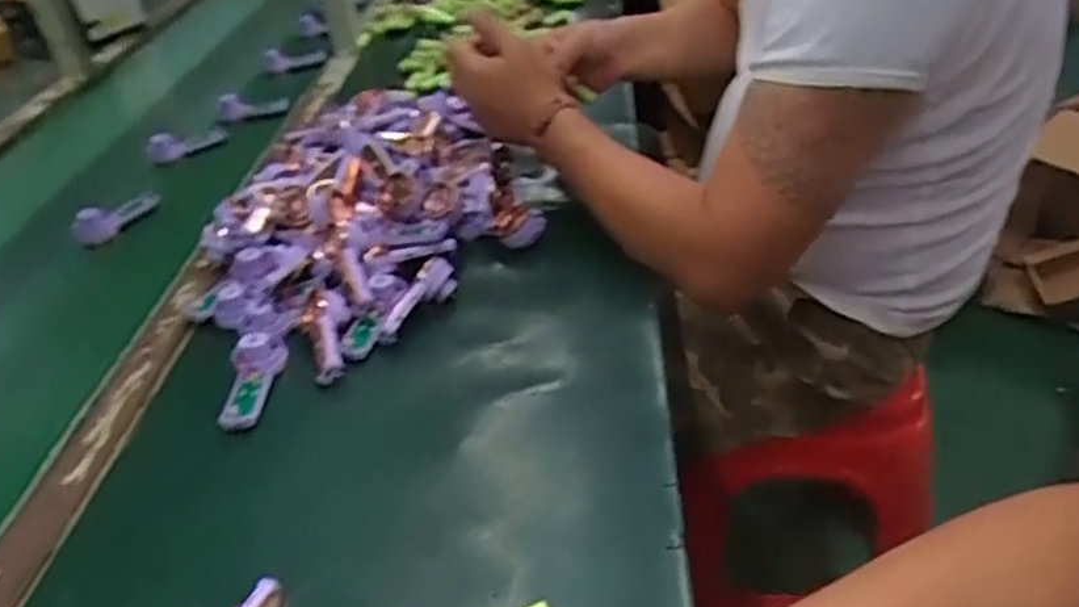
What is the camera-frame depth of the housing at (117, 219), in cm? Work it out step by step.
Edges: (70, 226), (160, 201)
Physical size across the line of sight ≈ 10.0 cm
Size in pixels = √((160 − 70)² + (226 − 201)²) = 93 px
Focal length ≈ 840 px
Distance = focal length × physical size ÷ size in pixels = 840 × 10.0 ÷ 93 = 90.3 cm
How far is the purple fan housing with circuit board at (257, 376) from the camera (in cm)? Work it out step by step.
Edges: (263, 332), (242, 431)
Physical size across the line of sight ≈ 7.7 cm
Size in pixels = √((263 − 242)² + (431 − 332)²) = 101 px
Distance = focal length × physical size ÷ size in pixels = 840 × 7.7 ÷ 101 = 64.0 cm
